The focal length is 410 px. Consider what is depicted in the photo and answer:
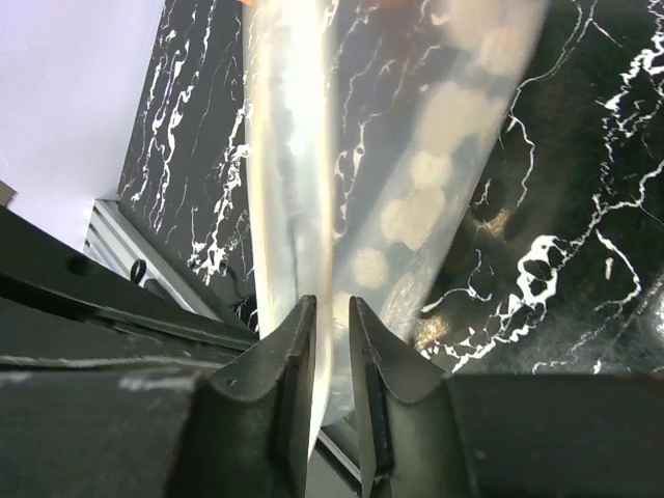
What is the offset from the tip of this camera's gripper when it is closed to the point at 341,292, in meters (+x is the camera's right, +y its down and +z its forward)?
(0.006, 0.012, 0.183)

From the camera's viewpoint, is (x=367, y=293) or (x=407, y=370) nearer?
(x=407, y=370)

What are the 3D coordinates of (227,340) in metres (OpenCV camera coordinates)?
(-0.039, 0.031, 0.145)

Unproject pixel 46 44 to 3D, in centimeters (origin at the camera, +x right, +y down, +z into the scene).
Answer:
(-35.3, -25.5, 48.9)

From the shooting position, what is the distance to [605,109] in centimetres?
22.2

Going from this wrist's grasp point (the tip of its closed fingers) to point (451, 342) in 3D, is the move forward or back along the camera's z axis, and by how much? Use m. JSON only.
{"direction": "forward", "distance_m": 0.125}

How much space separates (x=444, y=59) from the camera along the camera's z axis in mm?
280

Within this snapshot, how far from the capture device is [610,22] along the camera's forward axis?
221 millimetres

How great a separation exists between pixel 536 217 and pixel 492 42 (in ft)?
0.39

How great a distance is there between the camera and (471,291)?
0.27 m

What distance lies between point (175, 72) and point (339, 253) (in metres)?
0.34

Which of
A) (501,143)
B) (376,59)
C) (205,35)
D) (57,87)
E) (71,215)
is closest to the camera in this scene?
(501,143)

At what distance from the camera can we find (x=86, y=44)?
514 mm

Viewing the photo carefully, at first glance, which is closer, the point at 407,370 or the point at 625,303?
the point at 407,370

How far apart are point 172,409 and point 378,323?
85 mm

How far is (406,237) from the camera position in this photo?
0.974 ft

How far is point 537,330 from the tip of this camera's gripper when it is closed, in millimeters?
156

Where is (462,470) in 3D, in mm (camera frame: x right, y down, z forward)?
(9, 16, 30)

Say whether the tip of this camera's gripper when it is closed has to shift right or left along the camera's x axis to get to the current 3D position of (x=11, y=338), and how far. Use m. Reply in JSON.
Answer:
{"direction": "left", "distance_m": 0.098}

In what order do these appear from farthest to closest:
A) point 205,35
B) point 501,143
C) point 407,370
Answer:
point 205,35, point 501,143, point 407,370

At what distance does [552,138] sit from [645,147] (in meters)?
0.05

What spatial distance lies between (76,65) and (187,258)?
0.30 m

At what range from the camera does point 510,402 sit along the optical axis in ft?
0.11

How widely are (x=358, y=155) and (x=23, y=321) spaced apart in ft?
0.82

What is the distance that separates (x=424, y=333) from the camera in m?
0.29

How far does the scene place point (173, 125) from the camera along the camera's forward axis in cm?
49.2

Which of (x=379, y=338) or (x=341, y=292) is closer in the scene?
(x=379, y=338)
